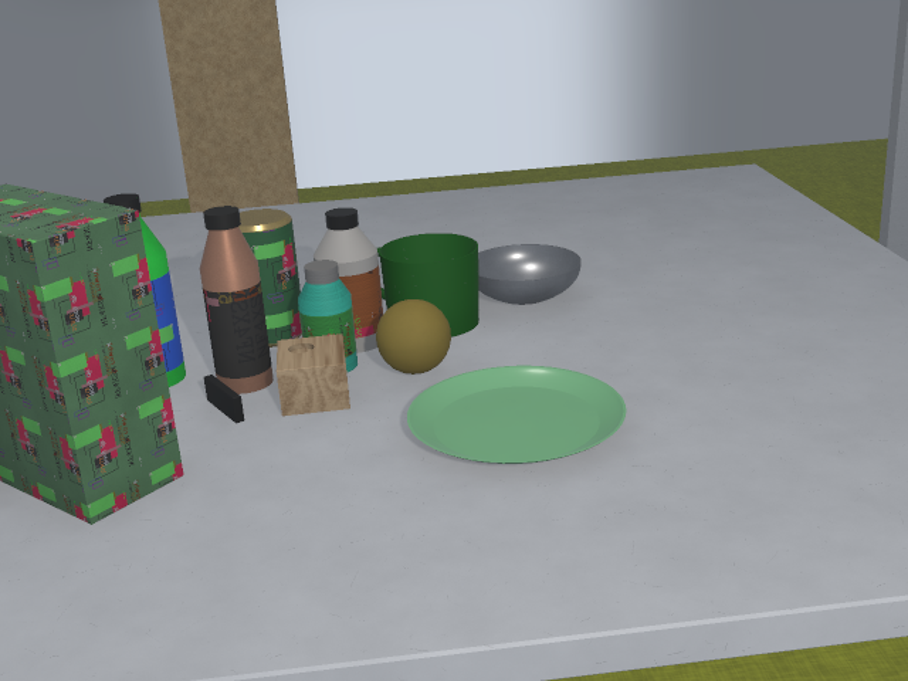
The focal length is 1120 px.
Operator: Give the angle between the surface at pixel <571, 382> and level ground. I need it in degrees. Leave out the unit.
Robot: 29
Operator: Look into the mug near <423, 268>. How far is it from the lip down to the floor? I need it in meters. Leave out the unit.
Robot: 0.073
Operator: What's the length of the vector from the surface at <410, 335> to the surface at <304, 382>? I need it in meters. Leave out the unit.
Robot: 0.101
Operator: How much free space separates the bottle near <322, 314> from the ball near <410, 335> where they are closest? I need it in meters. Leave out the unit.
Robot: 0.024
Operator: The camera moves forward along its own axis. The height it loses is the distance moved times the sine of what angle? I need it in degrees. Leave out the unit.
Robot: 22
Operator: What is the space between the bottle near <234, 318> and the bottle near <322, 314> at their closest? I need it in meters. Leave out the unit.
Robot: 0.031
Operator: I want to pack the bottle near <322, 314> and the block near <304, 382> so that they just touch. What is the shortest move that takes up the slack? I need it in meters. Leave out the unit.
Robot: 0.004
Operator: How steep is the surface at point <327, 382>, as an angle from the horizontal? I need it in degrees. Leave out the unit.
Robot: 90
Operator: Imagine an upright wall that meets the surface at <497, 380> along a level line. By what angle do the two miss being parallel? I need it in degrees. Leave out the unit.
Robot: 64
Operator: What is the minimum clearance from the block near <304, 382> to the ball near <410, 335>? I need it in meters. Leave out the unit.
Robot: 0.029
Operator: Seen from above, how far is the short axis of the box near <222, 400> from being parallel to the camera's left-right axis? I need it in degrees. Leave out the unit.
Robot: 34
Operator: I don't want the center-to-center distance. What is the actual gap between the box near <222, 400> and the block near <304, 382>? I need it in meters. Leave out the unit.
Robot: 0.031
